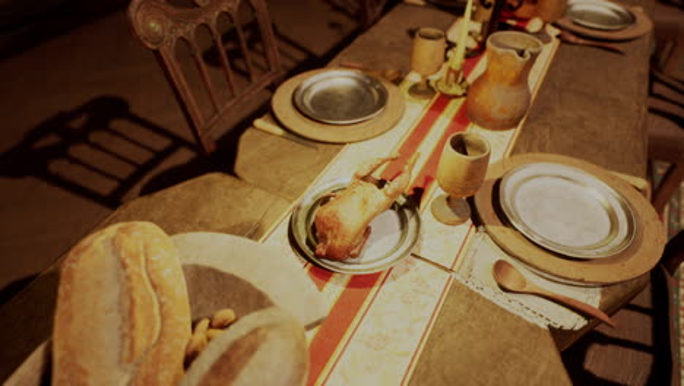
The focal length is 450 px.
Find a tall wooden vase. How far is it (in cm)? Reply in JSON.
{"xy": [503, 81], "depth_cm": 88.7}
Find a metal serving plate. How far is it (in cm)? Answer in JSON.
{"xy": [567, 211], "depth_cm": 79.9}
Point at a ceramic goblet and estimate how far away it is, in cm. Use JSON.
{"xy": [459, 176], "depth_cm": 71.4}
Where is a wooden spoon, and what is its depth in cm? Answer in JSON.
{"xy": [526, 287], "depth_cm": 68.7}
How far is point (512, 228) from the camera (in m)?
0.76
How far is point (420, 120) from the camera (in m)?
1.00
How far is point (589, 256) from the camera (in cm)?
70.2
